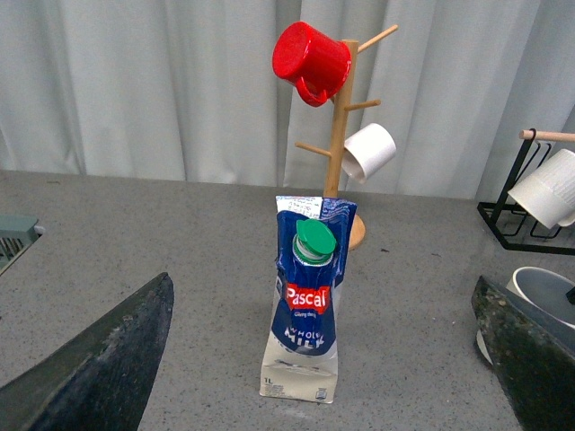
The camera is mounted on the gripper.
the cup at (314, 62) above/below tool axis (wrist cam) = Up: 2.3 cm
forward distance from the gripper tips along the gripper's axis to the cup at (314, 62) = 36.1 cm
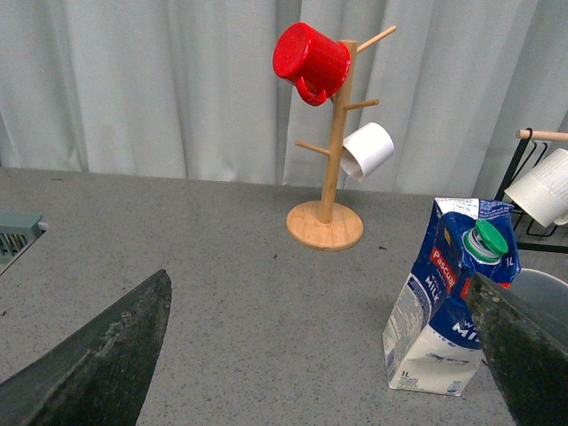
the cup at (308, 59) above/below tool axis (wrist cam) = Up: 2.6 cm
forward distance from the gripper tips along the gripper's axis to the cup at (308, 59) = 35.7 cm
